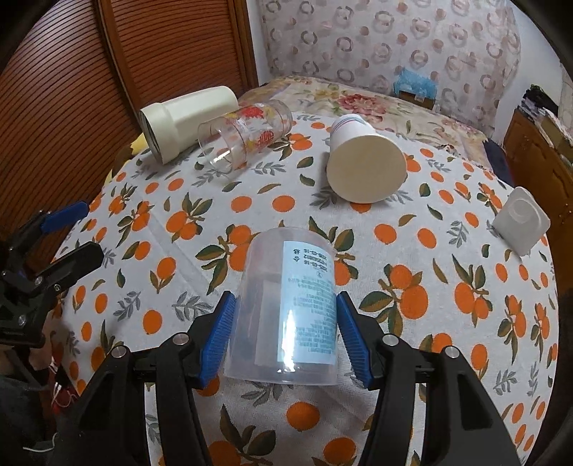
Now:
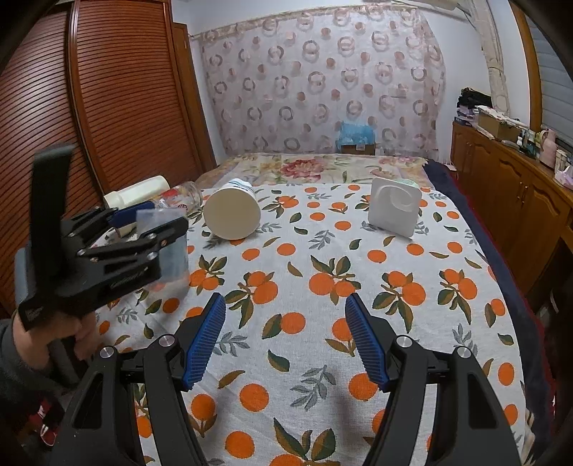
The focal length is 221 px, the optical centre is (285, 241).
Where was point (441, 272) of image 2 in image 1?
[535, 305]
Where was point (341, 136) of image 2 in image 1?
[400, 80]
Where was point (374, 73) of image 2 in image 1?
[447, 32]
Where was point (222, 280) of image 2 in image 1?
[355, 272]
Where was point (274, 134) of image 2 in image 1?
[327, 62]
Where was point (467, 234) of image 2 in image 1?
[551, 268]
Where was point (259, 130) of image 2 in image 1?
[311, 55]
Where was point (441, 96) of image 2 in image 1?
[510, 81]
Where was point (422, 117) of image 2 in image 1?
[487, 91]
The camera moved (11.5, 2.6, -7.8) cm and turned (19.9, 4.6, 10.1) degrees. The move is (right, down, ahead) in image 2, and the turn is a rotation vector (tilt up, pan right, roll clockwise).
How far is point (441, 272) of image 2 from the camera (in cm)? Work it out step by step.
In image 1: (535, 305)
Lens distortion: too large to triangulate
Estimated depth ≈ 18.5 cm
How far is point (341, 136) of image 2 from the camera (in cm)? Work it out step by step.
In image 1: (400, 80)
Lens distortion: too large to triangulate
Estimated depth ≈ 180.5 cm
